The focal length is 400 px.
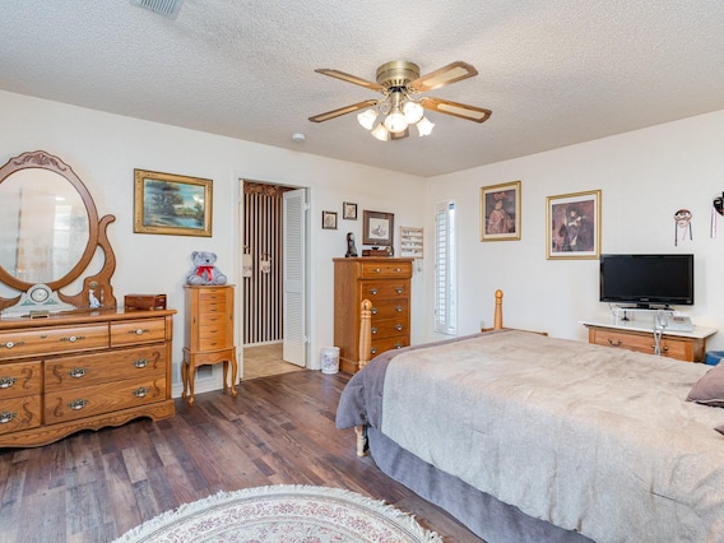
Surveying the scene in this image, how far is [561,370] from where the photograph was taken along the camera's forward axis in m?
2.05

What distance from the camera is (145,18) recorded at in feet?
6.72

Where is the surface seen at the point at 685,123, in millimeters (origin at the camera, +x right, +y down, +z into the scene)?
(2773, -1275, 3415)

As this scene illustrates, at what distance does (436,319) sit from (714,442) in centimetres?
442

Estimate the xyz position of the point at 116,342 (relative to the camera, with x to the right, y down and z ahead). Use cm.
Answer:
(-181, 52, 292)

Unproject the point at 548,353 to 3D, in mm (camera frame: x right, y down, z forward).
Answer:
(1143, 504, 2434)

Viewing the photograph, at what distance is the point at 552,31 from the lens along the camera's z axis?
214 cm

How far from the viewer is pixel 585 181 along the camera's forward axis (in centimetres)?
408

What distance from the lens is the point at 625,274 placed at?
11.9 ft

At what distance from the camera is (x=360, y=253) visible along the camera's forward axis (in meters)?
5.02

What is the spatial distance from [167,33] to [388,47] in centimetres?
123

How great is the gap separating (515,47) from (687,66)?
1.18 m

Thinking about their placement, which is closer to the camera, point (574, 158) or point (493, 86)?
point (493, 86)

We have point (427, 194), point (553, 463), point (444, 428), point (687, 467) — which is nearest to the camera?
point (687, 467)

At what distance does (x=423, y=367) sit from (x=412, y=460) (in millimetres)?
527

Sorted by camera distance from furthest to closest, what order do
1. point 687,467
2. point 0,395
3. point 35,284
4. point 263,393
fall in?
point 263,393
point 35,284
point 0,395
point 687,467

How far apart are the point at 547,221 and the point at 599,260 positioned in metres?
0.72

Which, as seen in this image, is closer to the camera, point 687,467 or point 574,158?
point 687,467

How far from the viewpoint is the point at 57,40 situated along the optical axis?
224cm

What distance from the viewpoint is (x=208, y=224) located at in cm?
390

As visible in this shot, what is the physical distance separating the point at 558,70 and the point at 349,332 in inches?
124

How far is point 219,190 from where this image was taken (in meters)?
3.98
